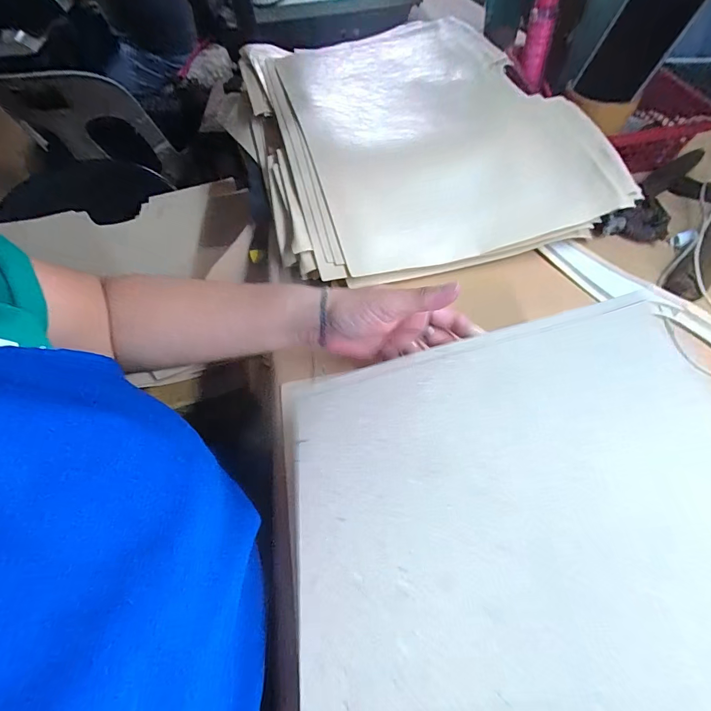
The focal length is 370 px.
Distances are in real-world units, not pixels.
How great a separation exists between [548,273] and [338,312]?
29.8cm

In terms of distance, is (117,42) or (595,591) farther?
(117,42)

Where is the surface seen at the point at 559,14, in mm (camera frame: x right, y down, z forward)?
(280, -467, 512)

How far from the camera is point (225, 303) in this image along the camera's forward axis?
1.021 feet

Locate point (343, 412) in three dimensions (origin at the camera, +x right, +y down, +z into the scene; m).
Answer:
(-0.009, 0.045, 0.296)

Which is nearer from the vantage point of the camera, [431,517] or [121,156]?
[431,517]

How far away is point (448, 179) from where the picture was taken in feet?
1.45

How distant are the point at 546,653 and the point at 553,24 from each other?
28.40 inches

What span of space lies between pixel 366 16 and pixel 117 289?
1.43 metres

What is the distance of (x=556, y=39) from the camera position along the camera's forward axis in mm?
528

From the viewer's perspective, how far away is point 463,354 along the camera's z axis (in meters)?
0.29

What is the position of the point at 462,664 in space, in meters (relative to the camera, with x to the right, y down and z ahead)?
(0.058, 0.166, 0.202)

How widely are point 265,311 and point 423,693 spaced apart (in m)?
0.26

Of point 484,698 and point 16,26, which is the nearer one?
point 484,698

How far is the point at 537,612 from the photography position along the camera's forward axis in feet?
0.67

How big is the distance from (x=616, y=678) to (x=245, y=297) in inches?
12.83

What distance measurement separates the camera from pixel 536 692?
7.43 inches

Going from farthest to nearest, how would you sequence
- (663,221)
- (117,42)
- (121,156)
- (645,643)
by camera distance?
(117,42) → (121,156) → (663,221) → (645,643)

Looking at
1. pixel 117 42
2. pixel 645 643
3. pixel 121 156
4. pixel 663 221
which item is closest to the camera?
pixel 645 643

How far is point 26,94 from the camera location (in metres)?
0.94

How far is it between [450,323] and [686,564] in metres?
0.20

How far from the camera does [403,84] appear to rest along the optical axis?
0.52 metres

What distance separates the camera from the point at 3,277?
0.21m
